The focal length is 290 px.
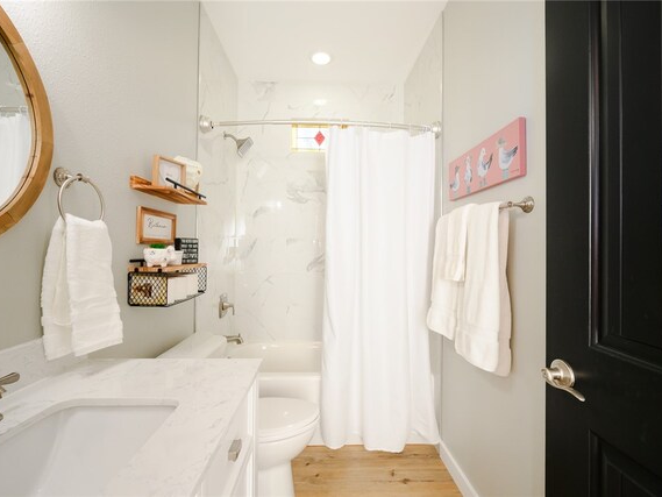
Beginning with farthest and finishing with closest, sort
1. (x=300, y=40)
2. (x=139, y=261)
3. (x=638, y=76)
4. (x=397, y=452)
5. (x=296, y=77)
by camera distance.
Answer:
1. (x=296, y=77)
2. (x=300, y=40)
3. (x=397, y=452)
4. (x=139, y=261)
5. (x=638, y=76)

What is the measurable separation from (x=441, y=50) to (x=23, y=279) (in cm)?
216

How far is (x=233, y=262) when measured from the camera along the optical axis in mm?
2293

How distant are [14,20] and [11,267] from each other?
588 mm

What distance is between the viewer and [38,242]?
0.73 metres

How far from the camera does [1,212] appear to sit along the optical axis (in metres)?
0.62

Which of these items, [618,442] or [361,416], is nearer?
[618,442]

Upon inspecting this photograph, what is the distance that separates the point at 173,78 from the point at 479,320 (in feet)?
5.71

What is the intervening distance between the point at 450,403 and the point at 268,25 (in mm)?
2516

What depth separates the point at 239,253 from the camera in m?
2.38

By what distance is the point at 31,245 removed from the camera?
71 centimetres

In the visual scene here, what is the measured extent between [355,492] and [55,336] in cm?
148

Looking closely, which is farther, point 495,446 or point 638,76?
point 495,446

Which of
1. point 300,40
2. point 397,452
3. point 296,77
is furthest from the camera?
point 296,77

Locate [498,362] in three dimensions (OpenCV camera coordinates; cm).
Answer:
(64, 43, 113)

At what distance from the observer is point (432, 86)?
1.89 metres

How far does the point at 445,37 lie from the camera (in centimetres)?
171

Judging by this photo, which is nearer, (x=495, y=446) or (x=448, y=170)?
(x=495, y=446)

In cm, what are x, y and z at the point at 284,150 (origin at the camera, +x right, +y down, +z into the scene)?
(-39, -81, 241)

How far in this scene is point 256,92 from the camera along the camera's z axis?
241 cm

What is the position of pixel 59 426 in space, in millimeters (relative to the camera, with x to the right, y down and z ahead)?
(-615, 403, 640)

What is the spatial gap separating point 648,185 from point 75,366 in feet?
4.57

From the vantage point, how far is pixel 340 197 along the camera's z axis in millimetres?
1649
